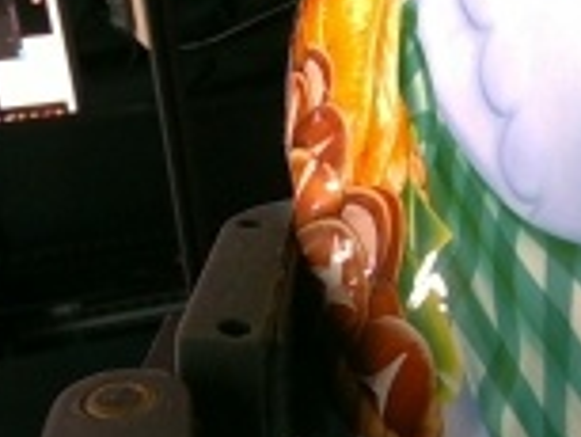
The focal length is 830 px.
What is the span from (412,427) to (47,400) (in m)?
1.568

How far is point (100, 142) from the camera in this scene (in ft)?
5.492

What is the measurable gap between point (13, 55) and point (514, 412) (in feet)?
5.305

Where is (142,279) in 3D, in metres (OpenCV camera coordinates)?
(-0.308, 0.132, 1.795)

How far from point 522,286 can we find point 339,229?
0.030 m

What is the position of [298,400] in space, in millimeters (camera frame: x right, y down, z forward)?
(1, 22, 101)

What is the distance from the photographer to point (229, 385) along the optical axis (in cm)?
8.4

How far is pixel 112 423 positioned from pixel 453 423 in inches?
1.25

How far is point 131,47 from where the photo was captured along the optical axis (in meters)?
1.668

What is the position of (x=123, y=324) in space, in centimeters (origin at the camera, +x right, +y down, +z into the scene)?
(-32.0, 21.0, 164.8)

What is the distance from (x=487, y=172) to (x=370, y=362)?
0.089ft

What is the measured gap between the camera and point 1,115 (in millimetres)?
1601

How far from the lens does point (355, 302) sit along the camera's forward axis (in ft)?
0.296

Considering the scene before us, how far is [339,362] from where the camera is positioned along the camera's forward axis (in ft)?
0.305

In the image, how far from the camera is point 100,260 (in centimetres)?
183.6

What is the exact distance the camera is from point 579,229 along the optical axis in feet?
0.200

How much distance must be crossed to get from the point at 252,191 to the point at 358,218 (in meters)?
1.797

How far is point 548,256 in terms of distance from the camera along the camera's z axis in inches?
2.54
